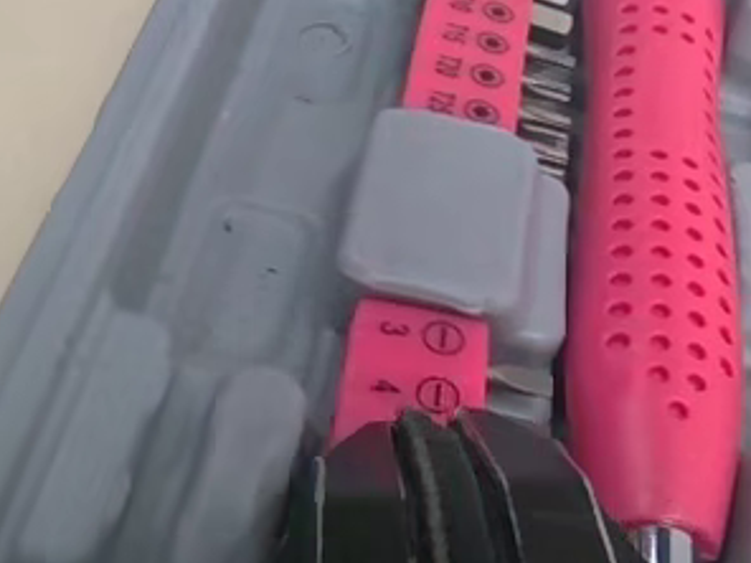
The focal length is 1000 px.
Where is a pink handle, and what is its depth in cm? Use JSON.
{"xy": [655, 323], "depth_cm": 11.6}
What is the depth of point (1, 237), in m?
0.128
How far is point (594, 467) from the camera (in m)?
0.109
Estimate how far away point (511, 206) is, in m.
0.123
